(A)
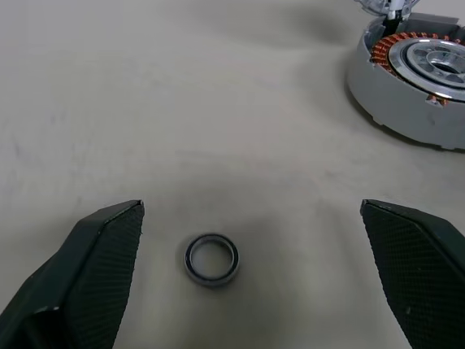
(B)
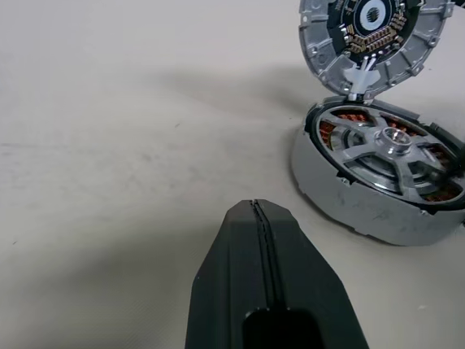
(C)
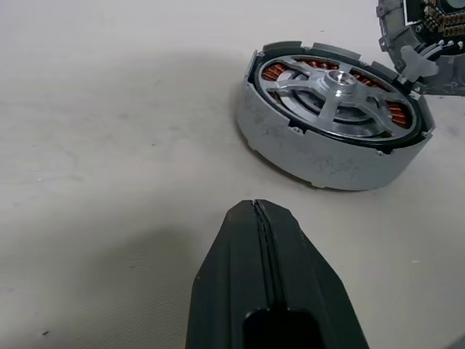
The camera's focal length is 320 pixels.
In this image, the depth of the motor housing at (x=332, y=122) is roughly 0.148 metres.
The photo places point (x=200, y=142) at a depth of 0.164 metres.
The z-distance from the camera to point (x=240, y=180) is 0.152 metres.
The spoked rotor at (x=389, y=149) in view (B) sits 0.166 metres from the camera.
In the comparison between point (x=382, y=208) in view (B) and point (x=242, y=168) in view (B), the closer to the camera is point (x=382, y=208) in view (B).
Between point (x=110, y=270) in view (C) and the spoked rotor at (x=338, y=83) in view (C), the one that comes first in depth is point (x=110, y=270) in view (C).
